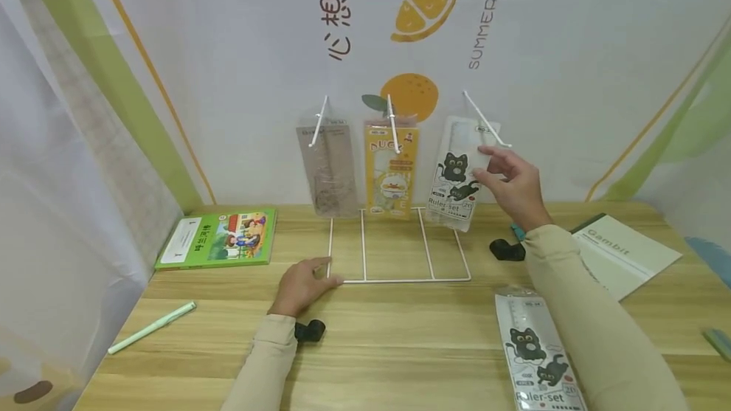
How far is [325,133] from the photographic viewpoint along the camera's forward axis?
537 millimetres

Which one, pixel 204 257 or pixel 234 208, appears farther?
pixel 234 208

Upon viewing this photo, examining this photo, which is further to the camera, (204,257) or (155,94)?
(204,257)

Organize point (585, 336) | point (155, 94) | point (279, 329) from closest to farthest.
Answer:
point (585, 336), point (279, 329), point (155, 94)

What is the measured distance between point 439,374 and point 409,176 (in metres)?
0.335

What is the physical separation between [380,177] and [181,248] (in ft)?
1.398

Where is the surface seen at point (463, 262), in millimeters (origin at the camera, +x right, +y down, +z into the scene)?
(180, 117, 648)

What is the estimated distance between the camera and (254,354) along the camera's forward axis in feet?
1.451

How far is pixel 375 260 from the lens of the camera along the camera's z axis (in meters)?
0.668

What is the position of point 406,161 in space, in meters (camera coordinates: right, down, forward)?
(0.065, -0.079, 0.566)

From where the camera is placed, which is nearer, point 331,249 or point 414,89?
point 414,89

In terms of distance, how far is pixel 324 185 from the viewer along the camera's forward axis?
612 mm

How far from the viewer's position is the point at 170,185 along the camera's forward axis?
0.673 meters

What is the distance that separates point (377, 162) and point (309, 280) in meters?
0.242

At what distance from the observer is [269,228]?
2.328 ft

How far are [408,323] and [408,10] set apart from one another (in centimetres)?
51.3

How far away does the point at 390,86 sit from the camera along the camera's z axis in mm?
572

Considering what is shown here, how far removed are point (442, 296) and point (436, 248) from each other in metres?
0.116

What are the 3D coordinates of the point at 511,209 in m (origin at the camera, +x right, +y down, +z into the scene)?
(0.207, 0.006, 0.505)

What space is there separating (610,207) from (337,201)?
0.569 m

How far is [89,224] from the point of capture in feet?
1.644

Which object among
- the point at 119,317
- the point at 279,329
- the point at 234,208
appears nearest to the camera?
the point at 279,329

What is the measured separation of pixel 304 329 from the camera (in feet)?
1.636
